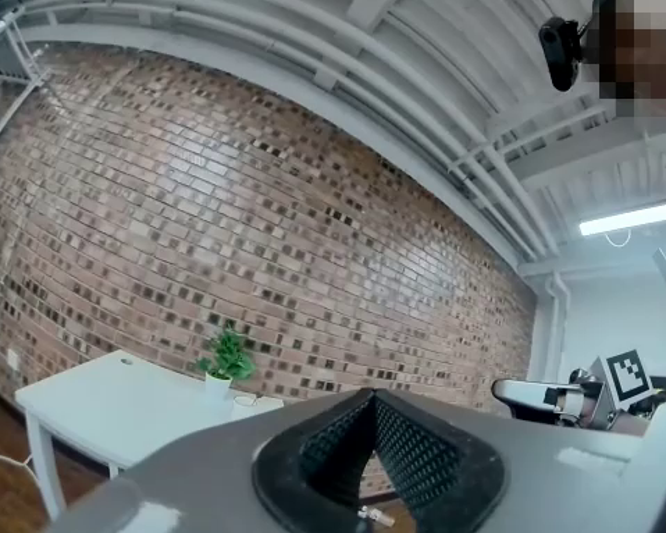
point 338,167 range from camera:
126 cm.
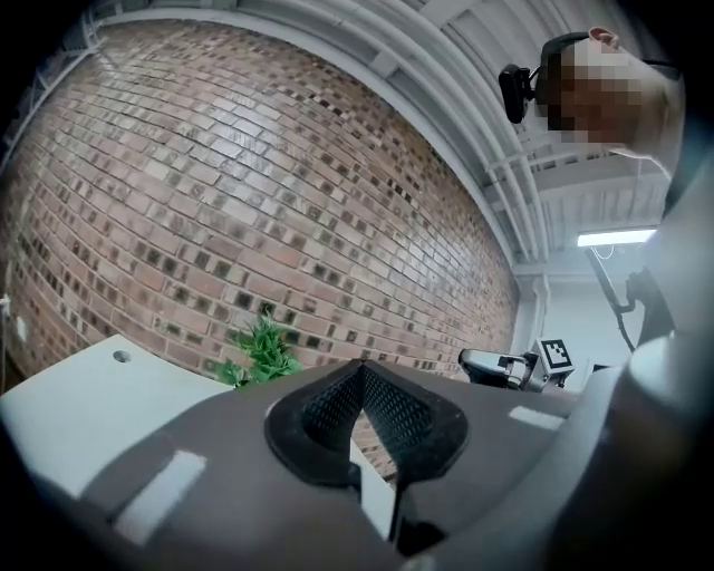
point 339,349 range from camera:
63 cm.
